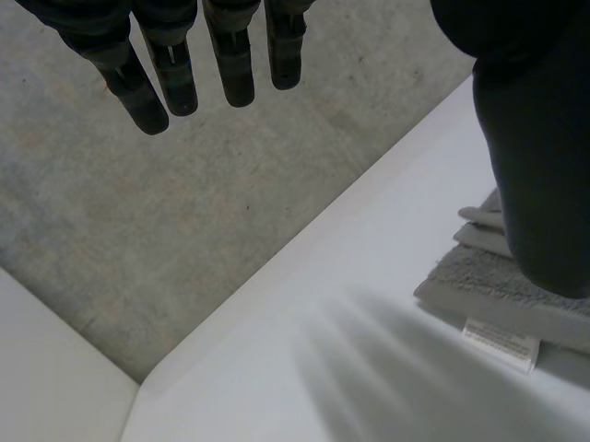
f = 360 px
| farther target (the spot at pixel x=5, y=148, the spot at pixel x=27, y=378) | The spot at pixel x=5, y=148 |
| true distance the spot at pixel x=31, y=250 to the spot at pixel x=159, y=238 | 19.9 centimetres |
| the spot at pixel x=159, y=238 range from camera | 62.5 centimetres |
